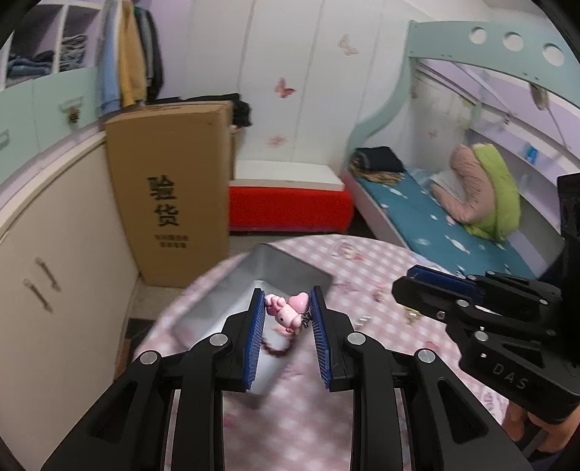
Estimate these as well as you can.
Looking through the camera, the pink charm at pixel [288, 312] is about 11.6 centimeters away.
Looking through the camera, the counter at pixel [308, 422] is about 16.7 centimeters away.
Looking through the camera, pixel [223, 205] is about 87.5 centimeters away.
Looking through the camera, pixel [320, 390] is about 19.5 centimeters away.
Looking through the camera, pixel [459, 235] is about 108.6 centimeters away.
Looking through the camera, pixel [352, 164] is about 145.6 centimeters away.
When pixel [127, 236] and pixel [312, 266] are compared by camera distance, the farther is pixel [127, 236].
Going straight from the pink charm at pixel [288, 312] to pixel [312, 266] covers 12.7 centimeters.
